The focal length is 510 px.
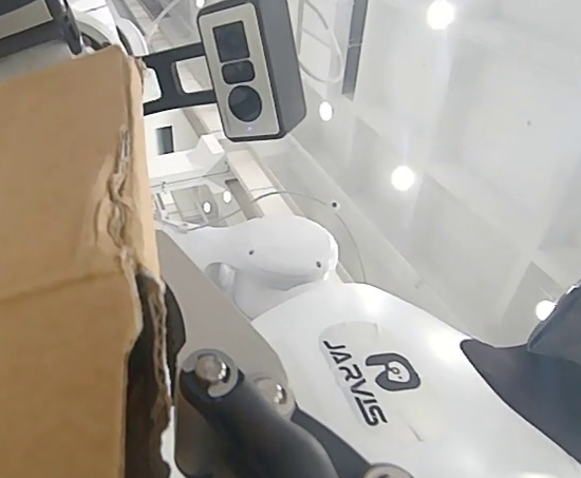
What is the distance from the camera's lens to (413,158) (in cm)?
564.7

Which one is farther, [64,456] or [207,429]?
[207,429]

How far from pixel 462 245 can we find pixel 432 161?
863 millimetres

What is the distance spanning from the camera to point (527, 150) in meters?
4.806

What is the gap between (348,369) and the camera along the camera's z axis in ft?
1.193

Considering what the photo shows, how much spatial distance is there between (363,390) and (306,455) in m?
0.284

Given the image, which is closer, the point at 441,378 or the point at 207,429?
the point at 207,429

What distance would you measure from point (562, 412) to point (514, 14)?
4.806 m

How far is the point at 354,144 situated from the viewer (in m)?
6.146

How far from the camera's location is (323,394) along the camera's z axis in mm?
354

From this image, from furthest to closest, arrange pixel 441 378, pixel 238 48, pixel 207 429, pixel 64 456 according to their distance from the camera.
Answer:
pixel 441 378 > pixel 238 48 > pixel 207 429 > pixel 64 456

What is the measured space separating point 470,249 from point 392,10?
2436 mm

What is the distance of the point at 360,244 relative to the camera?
6305 mm

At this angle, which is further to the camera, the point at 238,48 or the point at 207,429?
the point at 238,48

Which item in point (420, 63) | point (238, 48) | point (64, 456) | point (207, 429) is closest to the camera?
point (64, 456)

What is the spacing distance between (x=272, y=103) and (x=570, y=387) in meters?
0.346

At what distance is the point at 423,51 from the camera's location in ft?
17.144

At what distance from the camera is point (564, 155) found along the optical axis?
457.7 centimetres

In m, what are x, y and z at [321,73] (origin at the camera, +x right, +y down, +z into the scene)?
(0.363, -1.974, 6.314)

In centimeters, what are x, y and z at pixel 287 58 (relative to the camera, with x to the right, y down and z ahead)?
(-0.1, -8.4, 24.2)

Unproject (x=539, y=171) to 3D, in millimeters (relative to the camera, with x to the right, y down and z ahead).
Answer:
(2017, -561, 4797)

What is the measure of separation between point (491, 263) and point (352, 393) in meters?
5.204

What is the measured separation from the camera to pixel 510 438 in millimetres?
364
